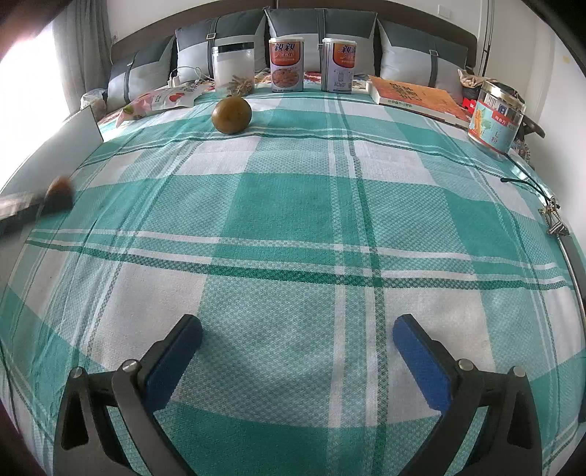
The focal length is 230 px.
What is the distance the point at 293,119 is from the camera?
0.839 ft

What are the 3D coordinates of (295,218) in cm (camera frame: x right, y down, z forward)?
(-0.1, -2.2, 15.1)

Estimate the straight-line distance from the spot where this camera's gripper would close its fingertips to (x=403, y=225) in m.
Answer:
0.095

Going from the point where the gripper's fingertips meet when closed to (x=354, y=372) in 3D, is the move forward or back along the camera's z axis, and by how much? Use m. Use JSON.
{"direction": "back", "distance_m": 0.036}

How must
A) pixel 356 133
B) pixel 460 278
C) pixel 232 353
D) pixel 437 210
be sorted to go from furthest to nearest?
pixel 356 133 → pixel 437 210 → pixel 460 278 → pixel 232 353

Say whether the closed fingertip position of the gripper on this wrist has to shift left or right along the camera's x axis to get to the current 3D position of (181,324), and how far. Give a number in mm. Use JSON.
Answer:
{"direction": "left", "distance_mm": 54}

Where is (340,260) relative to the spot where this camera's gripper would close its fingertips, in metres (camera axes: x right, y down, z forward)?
(0.025, -0.031, 0.002)

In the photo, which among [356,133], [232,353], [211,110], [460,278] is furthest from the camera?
[211,110]

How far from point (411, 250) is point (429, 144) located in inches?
7.62

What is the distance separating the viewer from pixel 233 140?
0.224 metres

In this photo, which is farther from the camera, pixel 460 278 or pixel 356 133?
pixel 356 133

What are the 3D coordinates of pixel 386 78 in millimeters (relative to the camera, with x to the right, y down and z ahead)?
(465, -886, 838)

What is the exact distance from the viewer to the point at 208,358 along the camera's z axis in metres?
0.097

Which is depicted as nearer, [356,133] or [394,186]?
[394,186]

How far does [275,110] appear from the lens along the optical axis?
0.282 metres

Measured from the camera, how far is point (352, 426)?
77mm

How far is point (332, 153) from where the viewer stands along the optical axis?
7.92 inches

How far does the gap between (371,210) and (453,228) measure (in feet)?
0.231

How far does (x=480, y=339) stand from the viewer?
0.095 metres

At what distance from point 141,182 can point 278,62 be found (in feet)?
1.056

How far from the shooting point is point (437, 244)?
137 millimetres

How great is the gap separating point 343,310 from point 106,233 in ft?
0.657

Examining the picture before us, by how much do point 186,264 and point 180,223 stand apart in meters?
0.039

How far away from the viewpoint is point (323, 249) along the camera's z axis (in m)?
0.135

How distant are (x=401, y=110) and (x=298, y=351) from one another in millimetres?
410

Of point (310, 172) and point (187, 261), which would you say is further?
point (310, 172)

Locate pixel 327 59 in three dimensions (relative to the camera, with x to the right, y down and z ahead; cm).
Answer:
(5.8, -35.6, 30.3)
